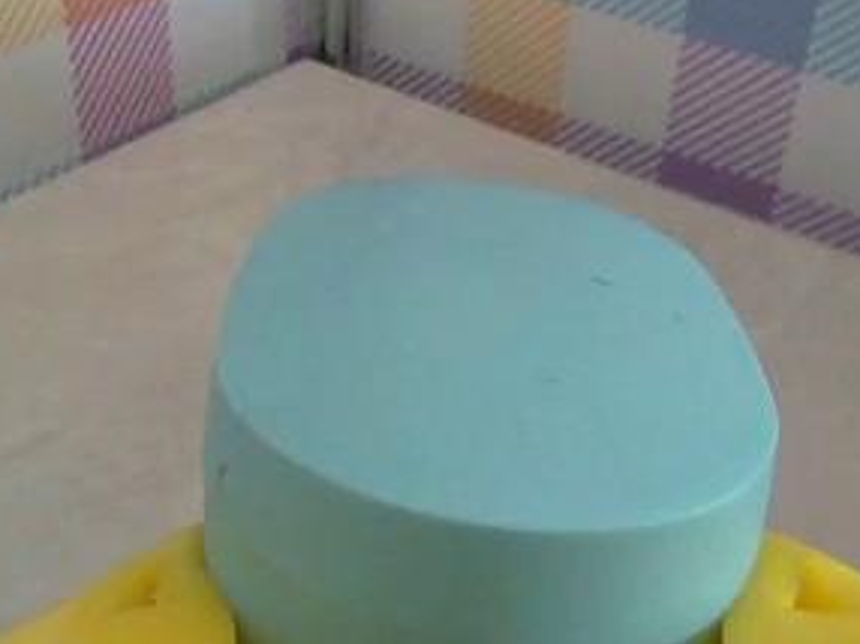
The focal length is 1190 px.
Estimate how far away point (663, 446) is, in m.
0.071
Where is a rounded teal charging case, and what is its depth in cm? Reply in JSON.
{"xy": [497, 428], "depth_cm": 7.0}
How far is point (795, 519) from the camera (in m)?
0.526
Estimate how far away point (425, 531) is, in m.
0.063
